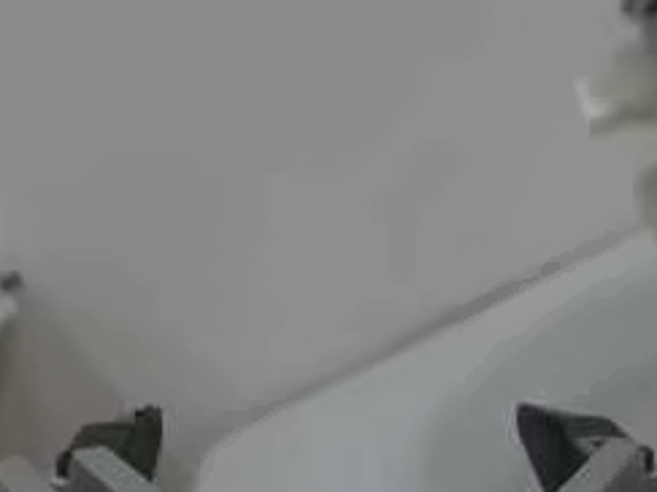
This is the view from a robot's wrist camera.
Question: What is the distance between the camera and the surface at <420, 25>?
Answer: 723 mm.

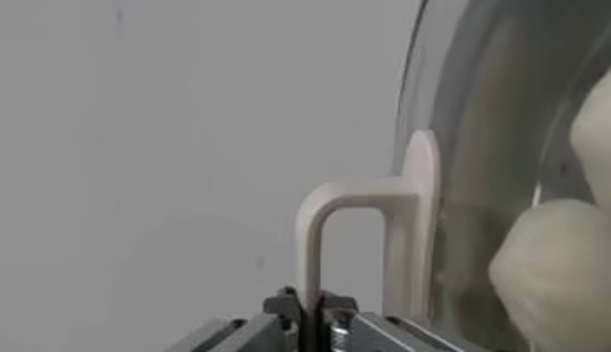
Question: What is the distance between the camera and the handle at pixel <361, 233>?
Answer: 551 mm.

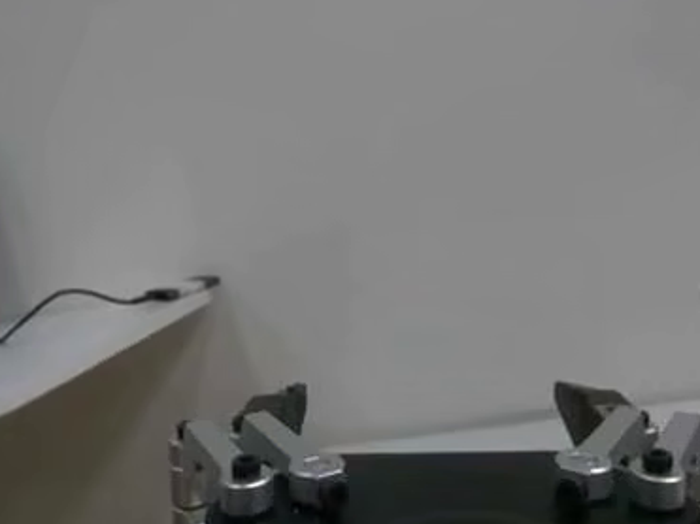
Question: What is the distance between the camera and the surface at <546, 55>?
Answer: 628 mm.

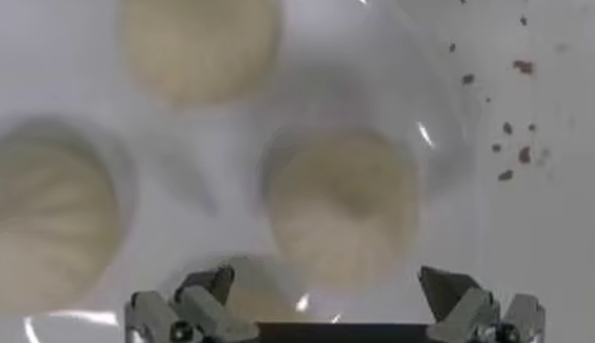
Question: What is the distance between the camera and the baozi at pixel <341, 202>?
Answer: 280 mm.

